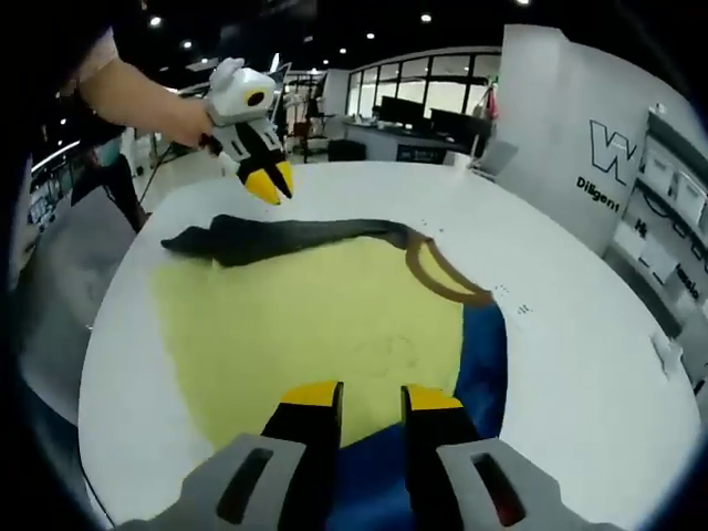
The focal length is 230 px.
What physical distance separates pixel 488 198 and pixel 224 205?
0.712 meters

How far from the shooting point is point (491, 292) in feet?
0.915

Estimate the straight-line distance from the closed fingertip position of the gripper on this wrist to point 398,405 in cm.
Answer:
6.0

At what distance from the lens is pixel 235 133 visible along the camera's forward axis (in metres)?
0.209

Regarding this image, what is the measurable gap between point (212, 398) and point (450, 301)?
26.0cm

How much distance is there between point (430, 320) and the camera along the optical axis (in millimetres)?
233

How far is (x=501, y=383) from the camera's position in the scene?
0.165m

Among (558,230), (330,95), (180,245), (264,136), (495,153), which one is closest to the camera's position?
(264,136)

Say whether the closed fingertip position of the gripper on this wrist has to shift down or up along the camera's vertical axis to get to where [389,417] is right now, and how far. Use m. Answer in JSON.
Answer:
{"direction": "down", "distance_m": 0.052}

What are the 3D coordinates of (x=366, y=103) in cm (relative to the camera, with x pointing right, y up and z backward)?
(-2.8, 440.8, -477.9)

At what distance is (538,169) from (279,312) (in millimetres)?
2577

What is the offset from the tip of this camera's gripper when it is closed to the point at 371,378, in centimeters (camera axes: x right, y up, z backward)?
(-0.9, -2.9, -5.3)

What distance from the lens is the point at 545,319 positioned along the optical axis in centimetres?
25.3

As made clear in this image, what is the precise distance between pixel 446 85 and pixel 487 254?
4291 mm

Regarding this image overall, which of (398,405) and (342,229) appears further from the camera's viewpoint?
(342,229)

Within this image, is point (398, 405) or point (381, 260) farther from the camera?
point (381, 260)

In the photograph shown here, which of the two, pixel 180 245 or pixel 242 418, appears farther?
pixel 180 245

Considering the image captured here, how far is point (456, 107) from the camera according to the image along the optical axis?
2909 millimetres

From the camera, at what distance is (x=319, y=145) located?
384.9cm

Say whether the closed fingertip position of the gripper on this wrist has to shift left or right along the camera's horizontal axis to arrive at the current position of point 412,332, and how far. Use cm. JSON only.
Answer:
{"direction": "right", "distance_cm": 3.2}

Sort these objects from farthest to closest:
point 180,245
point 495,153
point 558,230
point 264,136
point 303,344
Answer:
point 495,153 > point 558,230 > point 180,245 > point 264,136 > point 303,344

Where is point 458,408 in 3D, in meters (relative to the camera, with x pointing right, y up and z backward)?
(0.037, -0.054, -0.080)

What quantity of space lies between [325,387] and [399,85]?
5616 mm

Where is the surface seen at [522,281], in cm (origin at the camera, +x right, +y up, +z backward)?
(24.5, -0.8, -31.3)

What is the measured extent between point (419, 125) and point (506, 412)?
3213mm

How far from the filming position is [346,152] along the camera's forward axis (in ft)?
8.202

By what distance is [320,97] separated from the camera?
2390mm
